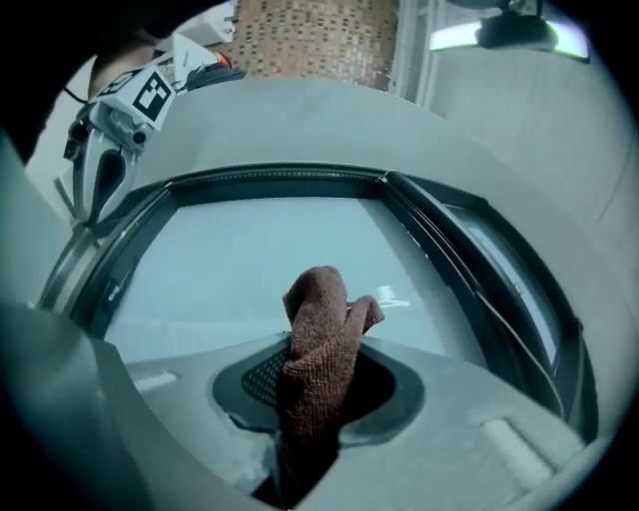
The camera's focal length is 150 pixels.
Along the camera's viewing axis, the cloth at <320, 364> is seven centimetres out.
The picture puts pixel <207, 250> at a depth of twenty-nine centimetres.
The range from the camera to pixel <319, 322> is eight centimetres.
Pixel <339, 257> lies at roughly thirty-one centimetres from the camera.
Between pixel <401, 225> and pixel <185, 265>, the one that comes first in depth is pixel <185, 265>.
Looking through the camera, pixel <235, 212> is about forty centimetres away.
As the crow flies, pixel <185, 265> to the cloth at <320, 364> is thirty-four centimetres.
